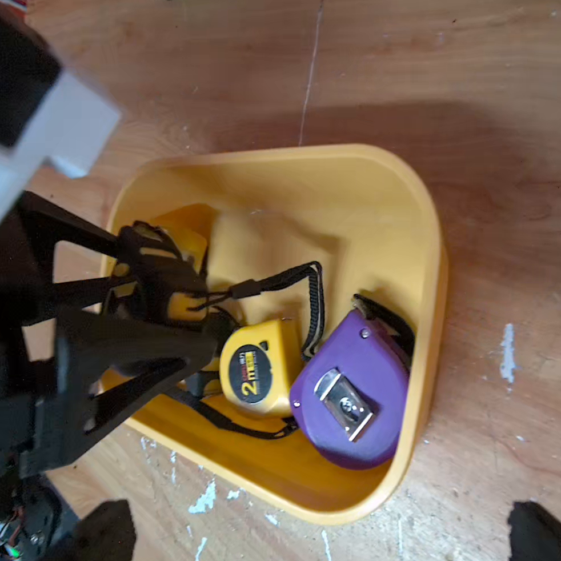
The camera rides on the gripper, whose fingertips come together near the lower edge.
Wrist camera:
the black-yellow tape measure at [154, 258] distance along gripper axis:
13 cm
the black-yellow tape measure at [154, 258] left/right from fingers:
9 cm to the left
